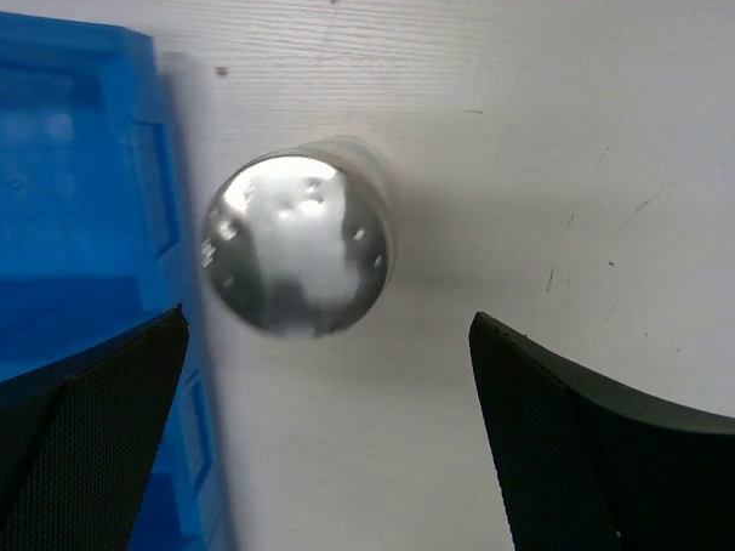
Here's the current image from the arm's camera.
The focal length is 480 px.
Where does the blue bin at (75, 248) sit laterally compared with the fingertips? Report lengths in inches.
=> 6.8 inches to the left.
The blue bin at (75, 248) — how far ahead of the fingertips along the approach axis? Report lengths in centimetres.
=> 12.1 centimetres.
